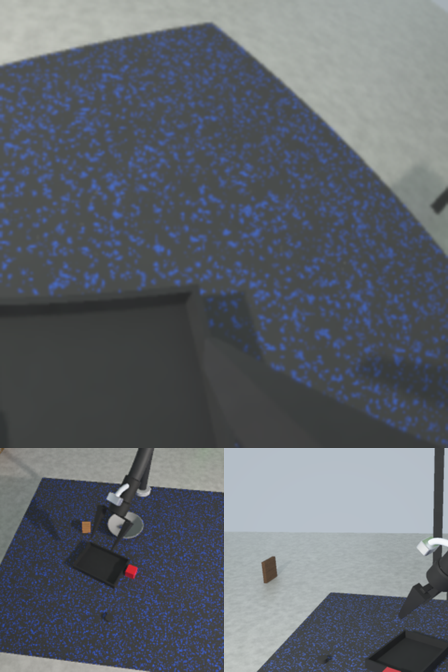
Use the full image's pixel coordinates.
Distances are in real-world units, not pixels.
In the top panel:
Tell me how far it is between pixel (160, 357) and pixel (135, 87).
31.0 cm
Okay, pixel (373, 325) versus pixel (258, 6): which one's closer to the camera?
Pixel (373, 325)
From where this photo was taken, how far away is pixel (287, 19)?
213.6 cm
